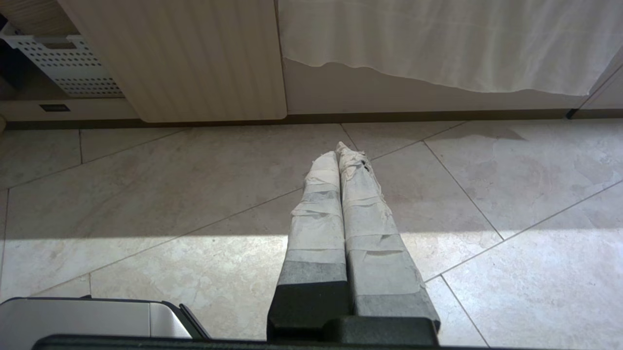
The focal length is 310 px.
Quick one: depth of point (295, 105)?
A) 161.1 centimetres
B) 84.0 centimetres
B) 84.0 centimetres
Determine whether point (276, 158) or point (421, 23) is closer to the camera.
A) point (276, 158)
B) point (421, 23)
B) point (421, 23)
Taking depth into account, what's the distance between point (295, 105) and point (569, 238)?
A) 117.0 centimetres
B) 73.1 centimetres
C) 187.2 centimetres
B) 73.1 centimetres
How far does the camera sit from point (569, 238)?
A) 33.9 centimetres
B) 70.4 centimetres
B) 70.4 centimetres
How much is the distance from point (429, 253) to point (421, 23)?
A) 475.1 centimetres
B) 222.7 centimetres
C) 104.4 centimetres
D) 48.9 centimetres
D) 48.9 centimetres
